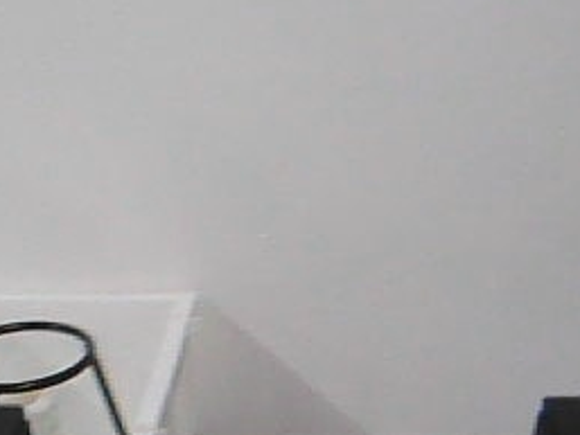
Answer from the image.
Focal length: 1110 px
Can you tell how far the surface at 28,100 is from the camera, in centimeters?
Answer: Somewhere near 70.4 cm.
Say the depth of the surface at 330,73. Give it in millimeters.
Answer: 692 mm.
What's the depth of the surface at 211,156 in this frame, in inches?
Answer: Roughly 28.0 in.
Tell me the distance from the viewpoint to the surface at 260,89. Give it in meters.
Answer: Looks like 0.696 m.
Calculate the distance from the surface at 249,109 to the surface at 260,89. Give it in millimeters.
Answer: Around 15 mm, point to point.
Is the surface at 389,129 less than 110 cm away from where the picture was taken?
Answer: yes
